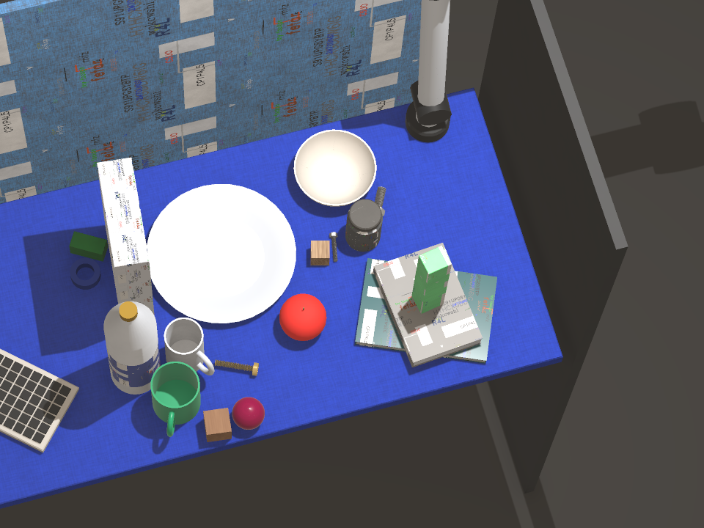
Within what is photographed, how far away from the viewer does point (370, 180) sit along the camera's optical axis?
4571mm

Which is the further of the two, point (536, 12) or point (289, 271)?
point (289, 271)

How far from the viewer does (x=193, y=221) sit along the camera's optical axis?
4.56 m

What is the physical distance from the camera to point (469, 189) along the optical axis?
15.136ft

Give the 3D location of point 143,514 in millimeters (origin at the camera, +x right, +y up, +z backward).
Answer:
(-431, -517, -5265)

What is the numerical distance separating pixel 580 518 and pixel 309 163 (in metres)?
1.14

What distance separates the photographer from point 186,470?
17.395 ft

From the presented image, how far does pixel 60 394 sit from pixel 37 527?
887 millimetres

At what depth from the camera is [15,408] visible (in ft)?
14.48

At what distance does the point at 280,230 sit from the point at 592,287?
62.2 cm

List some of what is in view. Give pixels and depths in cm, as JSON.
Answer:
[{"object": "cube", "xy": [217, 424], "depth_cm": 439.0}, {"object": "plate", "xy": [221, 253], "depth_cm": 454.6}]

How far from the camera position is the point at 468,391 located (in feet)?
17.68

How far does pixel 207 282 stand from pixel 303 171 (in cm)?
26.8

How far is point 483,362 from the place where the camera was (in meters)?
4.50

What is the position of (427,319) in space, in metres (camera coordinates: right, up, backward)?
(0.133, -0.097, -4.475)

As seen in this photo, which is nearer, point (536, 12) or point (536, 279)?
point (536, 12)

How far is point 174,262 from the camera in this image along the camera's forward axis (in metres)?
4.53
